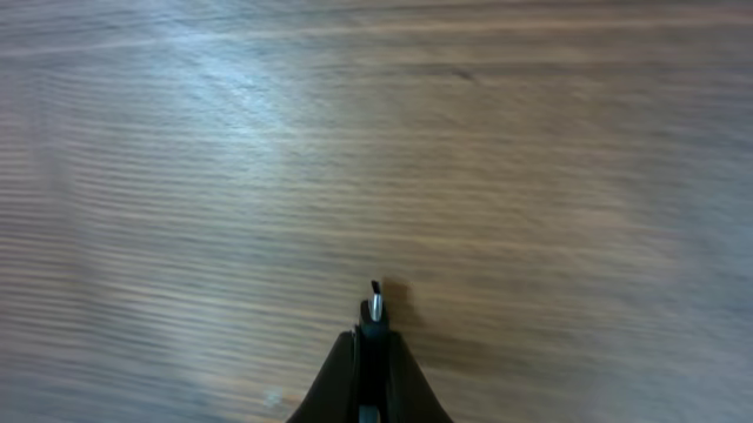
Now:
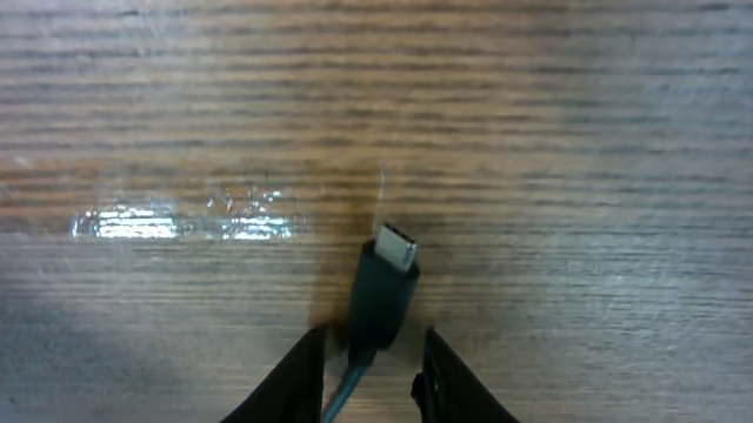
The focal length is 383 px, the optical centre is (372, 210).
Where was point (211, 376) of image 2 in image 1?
out of view
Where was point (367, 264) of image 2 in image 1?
moved
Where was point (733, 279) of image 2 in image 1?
out of view
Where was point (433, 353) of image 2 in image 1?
on the gripper
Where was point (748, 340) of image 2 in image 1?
out of view
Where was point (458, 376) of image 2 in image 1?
on the gripper
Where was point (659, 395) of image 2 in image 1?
out of view
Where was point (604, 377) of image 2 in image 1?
out of view
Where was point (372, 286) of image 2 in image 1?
moved
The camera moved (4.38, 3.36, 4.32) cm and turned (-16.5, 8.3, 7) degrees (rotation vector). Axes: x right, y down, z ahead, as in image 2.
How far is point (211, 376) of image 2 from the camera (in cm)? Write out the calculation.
In image 1: out of view, so can't triangulate
Depth by eye ≈ 10.2 cm
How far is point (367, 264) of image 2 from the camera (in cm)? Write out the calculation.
In image 1: it moved, so can't triangulate
Depth by eye ≈ 7.9 cm
